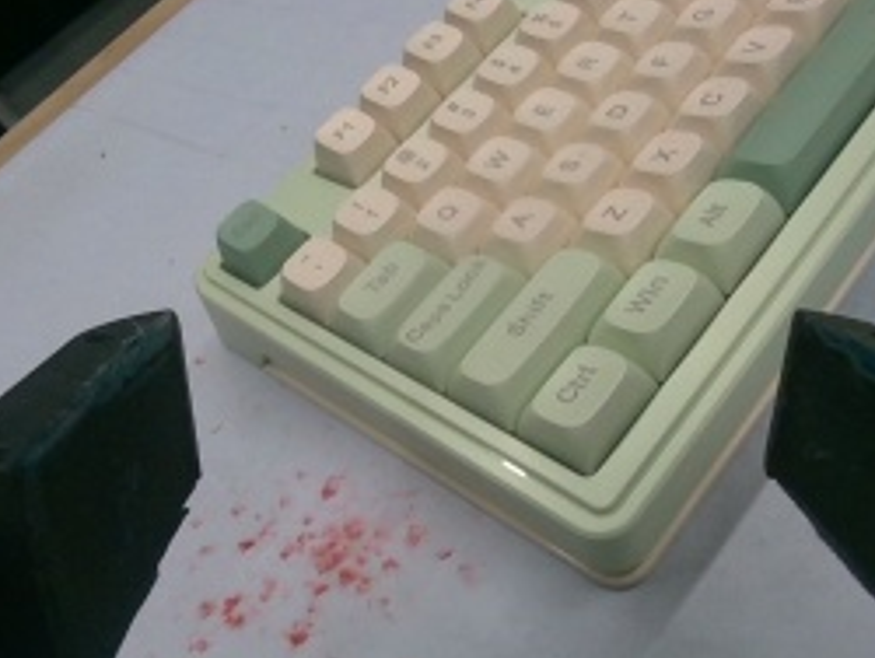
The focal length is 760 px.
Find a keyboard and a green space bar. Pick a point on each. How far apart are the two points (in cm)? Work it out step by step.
Keyboard: pixel (610, 180), depth: about 17.2 cm
Green space bar: pixel (817, 110), depth: about 15.8 cm
Difference across the image: about 4.2 cm
Depth difference = 17.2 - 15.8 = 1.4 cm
Total distance = sqrt(difference across the image^2 + depth difference^2) = sqrt(4.2^2 + 1.4^2) = 4.4 cm
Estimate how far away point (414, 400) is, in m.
0.159
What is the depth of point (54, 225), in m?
0.324
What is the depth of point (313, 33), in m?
0.337
